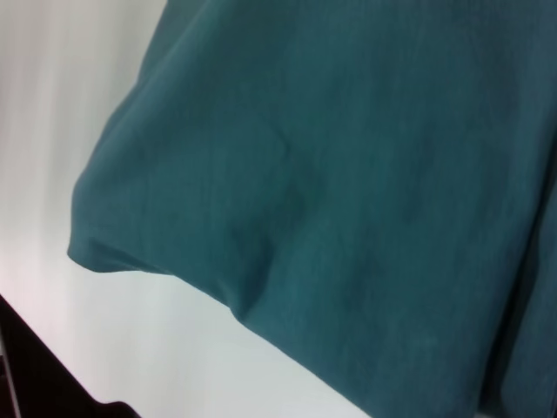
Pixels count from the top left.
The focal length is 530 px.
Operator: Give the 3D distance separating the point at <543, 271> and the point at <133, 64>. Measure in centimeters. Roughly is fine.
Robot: The distance is about 33 centimeters.
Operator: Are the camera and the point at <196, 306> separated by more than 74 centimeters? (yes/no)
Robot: no
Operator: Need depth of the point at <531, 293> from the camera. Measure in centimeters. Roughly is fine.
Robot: 18 centimeters.
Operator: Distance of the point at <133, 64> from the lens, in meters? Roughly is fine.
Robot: Roughly 0.40 meters from the viewpoint.
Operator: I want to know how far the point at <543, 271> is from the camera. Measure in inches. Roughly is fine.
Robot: 7 inches or so.
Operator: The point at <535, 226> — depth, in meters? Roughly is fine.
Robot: Somewhere near 0.18 meters.
